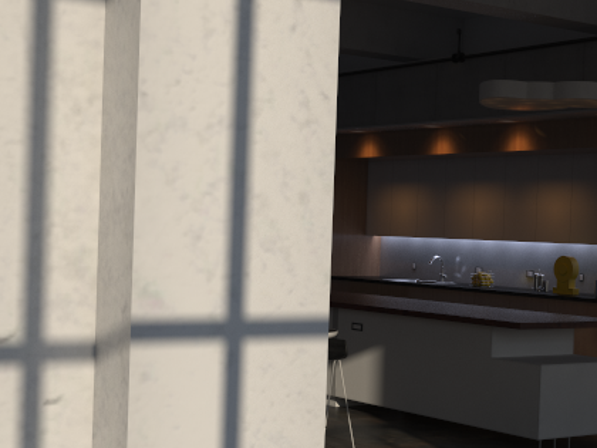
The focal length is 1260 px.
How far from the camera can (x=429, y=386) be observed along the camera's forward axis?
10.1m

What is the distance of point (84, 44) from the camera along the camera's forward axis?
220cm

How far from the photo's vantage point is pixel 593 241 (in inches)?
481

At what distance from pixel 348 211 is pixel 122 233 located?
13.0 m

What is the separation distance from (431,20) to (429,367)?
4.92 meters

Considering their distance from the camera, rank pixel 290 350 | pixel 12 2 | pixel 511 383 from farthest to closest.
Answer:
1. pixel 511 383
2. pixel 290 350
3. pixel 12 2

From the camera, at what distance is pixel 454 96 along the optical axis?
1244 cm

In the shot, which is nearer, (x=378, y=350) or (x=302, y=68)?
(x=302, y=68)

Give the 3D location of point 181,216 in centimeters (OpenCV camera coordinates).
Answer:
(-20, -1, 216)

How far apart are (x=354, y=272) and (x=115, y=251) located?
13.1 meters

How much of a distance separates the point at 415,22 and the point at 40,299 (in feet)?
38.5

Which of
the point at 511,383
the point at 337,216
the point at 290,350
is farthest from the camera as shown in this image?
the point at 337,216

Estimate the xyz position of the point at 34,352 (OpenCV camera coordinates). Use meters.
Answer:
(-0.45, 0.22, 2.16)

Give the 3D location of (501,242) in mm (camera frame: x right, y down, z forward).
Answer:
(2214, 202, 13648)

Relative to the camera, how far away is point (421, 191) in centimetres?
1444

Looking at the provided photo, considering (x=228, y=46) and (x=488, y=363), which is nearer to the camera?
(x=228, y=46)

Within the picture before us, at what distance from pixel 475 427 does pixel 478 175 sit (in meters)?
4.04

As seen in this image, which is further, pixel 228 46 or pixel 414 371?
pixel 414 371

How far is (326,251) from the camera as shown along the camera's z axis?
2327 millimetres

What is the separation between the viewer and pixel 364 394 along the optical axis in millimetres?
10823

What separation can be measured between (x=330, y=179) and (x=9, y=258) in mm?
592

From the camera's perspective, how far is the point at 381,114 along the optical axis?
1341 cm

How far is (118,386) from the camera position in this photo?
2.14 metres
